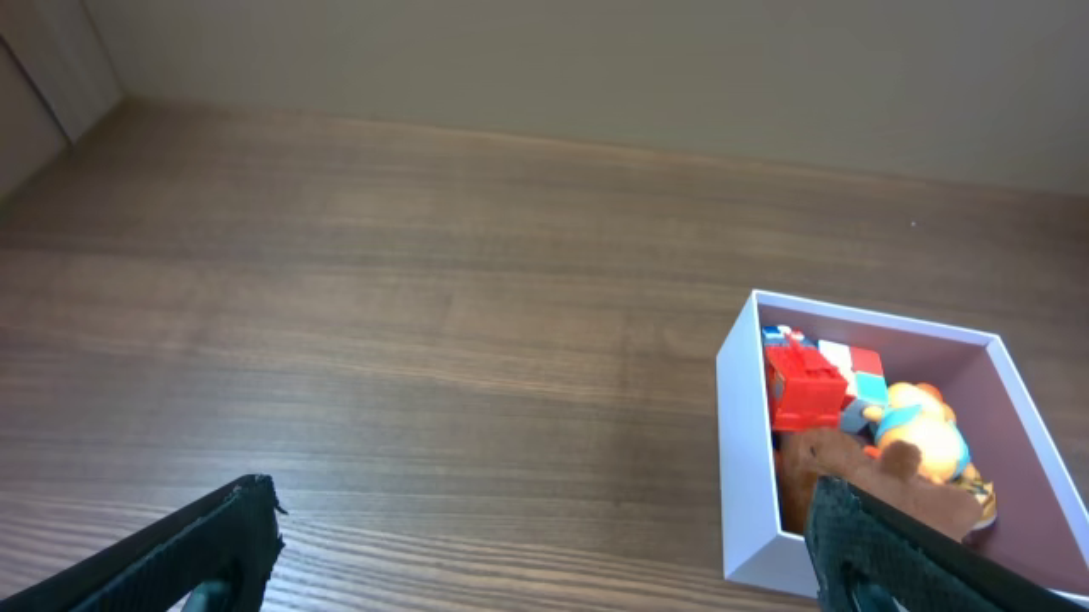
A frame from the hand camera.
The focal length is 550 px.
open gripper how much for the red toy at [807, 383]? Tell me briefly.
The estimated width of the red toy at [807, 383] is 4.9 cm.
distance camera the red toy at [807, 383]
Tell me briefly.
The red toy at [807, 383] is at a depth of 37.4 cm.
Find the distance between the brown plush at [819, 451] and the camera. Tell me briefly.
The distance from the camera to the brown plush at [819, 451] is 36.4 cm.
